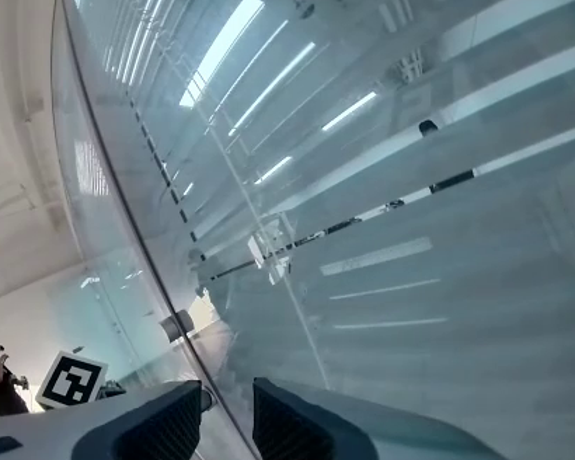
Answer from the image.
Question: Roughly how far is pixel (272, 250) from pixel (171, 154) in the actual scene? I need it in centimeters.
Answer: approximately 12.7 centimetres

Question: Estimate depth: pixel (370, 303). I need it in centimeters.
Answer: approximately 10.5 centimetres

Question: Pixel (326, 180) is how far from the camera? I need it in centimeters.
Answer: approximately 10.7 centimetres

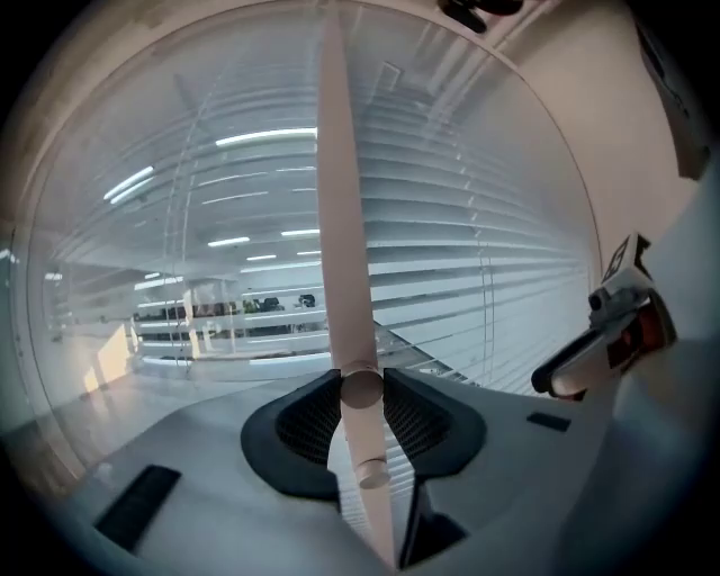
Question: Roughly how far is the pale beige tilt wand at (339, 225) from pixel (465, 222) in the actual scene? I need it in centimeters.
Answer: approximately 14.8 centimetres

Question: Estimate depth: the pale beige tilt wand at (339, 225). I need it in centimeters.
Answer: approximately 10.6 centimetres

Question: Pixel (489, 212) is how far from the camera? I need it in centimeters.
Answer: approximately 17.7 centimetres

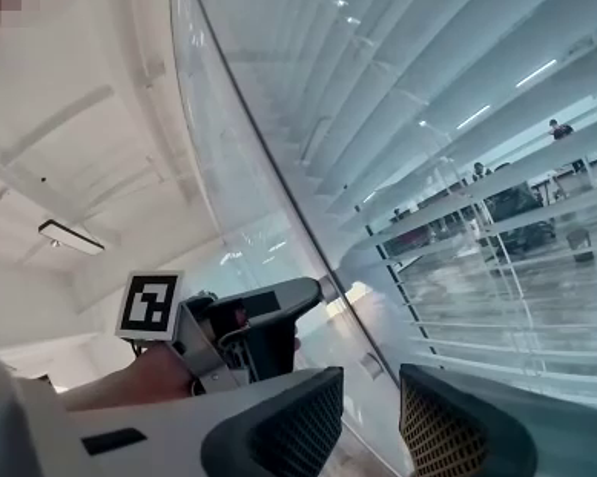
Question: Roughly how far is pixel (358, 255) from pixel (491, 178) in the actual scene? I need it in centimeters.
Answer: approximately 15.3 centimetres

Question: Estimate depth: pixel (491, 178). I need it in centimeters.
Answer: approximately 8.5 centimetres

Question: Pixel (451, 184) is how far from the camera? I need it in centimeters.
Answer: approximately 10.8 centimetres

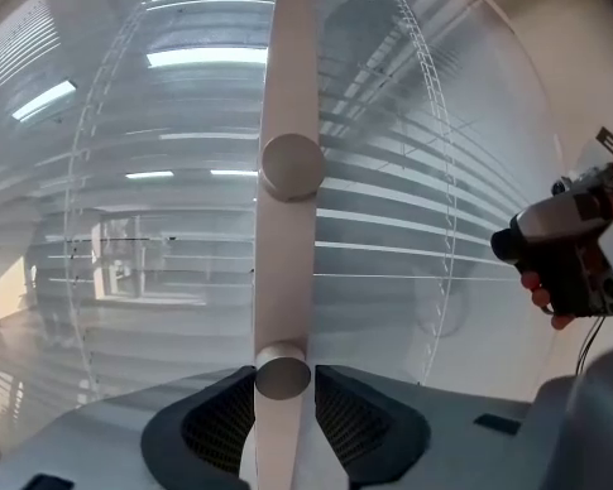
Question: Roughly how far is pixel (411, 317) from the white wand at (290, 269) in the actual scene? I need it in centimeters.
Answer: approximately 13.2 centimetres

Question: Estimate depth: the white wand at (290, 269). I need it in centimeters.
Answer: approximately 9.9 centimetres

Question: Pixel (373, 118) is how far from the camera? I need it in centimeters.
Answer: approximately 14.9 centimetres

